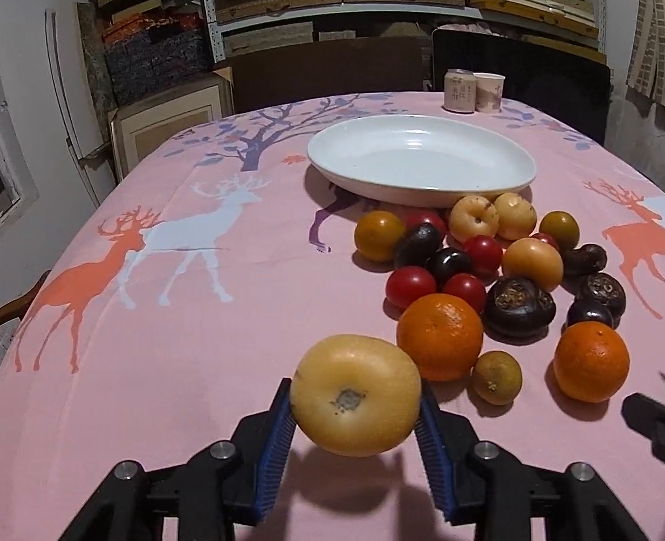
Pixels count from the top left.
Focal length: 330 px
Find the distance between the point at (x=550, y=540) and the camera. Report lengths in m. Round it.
0.05m
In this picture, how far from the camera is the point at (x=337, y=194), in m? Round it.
0.33m
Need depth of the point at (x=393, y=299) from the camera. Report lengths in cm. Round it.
20cm
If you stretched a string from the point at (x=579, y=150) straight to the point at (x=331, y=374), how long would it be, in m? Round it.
0.57m
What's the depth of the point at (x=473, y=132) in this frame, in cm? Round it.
40cm
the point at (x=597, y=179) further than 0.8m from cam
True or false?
false
